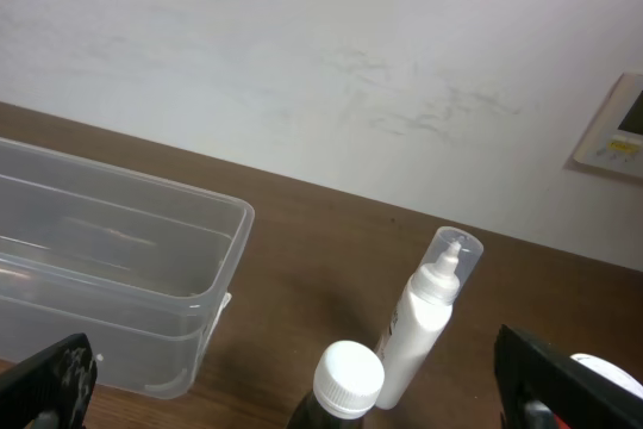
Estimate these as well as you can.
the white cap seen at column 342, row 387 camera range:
6 inches
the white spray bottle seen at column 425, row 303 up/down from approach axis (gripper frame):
down 3 inches
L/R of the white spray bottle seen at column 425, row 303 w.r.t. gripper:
right
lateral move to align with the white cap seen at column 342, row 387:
right 1 inch
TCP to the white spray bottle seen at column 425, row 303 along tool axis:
5 inches
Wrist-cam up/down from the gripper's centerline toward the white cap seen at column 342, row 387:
down
